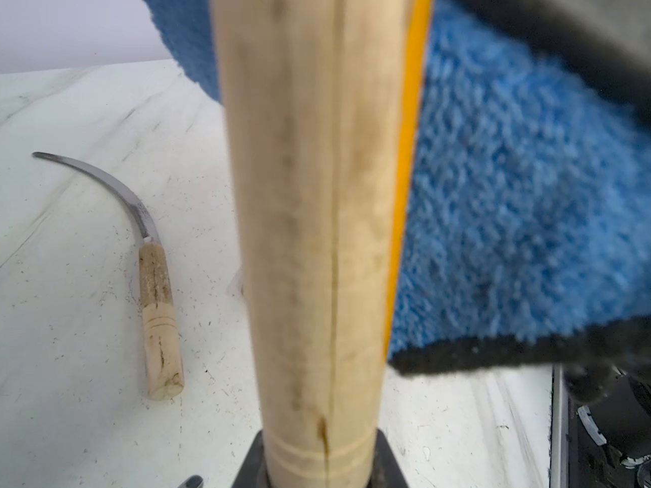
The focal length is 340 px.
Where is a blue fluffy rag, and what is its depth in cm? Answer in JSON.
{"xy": [568, 227], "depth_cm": 4.7}
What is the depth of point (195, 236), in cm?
34.5
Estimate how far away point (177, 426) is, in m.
0.231
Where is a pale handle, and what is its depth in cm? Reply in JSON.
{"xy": [162, 348], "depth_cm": 23.6}
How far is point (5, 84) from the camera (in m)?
0.391
